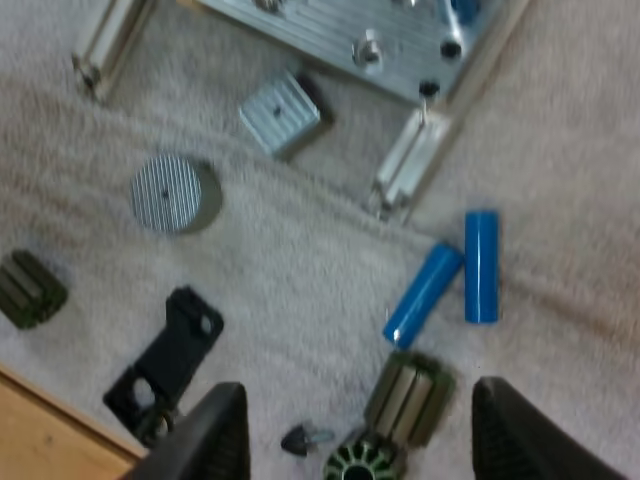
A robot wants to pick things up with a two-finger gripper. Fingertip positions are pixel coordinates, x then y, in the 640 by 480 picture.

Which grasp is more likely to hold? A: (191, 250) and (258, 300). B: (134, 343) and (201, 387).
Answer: B

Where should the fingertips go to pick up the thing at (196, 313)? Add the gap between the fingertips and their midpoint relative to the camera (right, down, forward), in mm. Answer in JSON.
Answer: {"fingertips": [[136, 340], [201, 391]], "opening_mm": 57, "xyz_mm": [-104, 76, 399]}

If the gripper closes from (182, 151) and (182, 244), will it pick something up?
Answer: Yes

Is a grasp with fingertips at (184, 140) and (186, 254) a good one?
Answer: Yes

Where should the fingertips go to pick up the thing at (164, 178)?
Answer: [[171, 249], [193, 144]]

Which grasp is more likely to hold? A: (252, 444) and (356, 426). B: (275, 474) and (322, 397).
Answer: B

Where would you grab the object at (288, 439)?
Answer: [[278, 470], [323, 405]]

